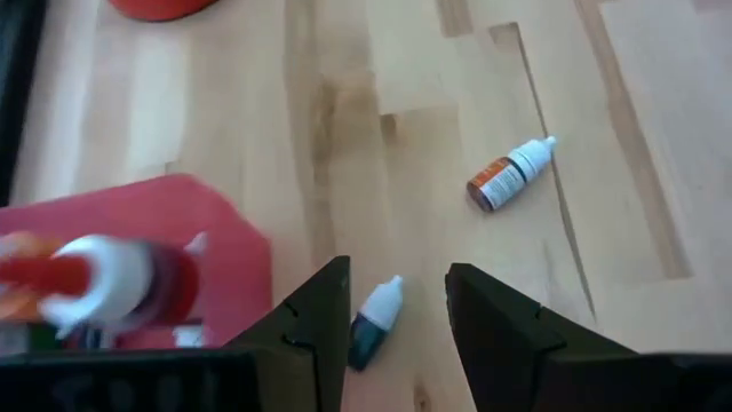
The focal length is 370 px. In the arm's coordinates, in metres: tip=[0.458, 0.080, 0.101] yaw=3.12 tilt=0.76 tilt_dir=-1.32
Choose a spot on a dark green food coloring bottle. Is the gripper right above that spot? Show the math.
Dark green food coloring bottle: pixel (374, 323)
Spot straight below the gripper: (431, 307)
Gap right in the picture ≈ -0.027 m
Gap up in the picture ≈ -0.009 m
Picture right, in the arm's axes = (cos(yaw), sin(yaw)) = (cos(3.12), sin(3.12)) = (-1.000, 0.022)
Picture up, in the arm's axes = (-sin(yaw), cos(yaw)) = (-0.022, -1.000)
Move = gap right · picture right + gap up · picture up = -0.027 · (-1.000, 0.022) + (-0.009) · (-0.022, -1.000) = (0.027, 0.008) m
Target = tip + move = (0.458, 0.080) + (0.027, 0.008) = (0.485, 0.088) m
Length of the move = √(0.027² + 0.008²) = 0.028 m
Lined up (within 0.02 m)? 0.028 ≥ 0.02, so no
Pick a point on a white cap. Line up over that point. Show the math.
White cap: pixel (530, 157)
Spot straight below the gripper: (431, 307)
Gap right in the picture ≈ 0.054 m
Gap up in the picture ≈ 0.066 m
Picture right, in the arm's axes = (cos(yaw), sin(yaw)) = (cos(3.12), sin(3.12)) = (-1.000, 0.022)
Picture up, in the arm's axes = (-sin(yaw), cos(yaw)) = (-0.022, -1.000)
Move = gap right · picture right + gap up · picture up = 0.054 · (-1.000, 0.022) + 0.066 · (-0.022, -1.000) = (-0.055, -0.065) m
Target = tip + move = (0.458, 0.080) + (-0.055, -0.065) = (0.403, 0.015) m
Length of the move = √((-0.055)² + (-0.065)²) = 0.085 m
Lined up before moving (within 0.02 m)? 0.085 ≥ 0.02, so no
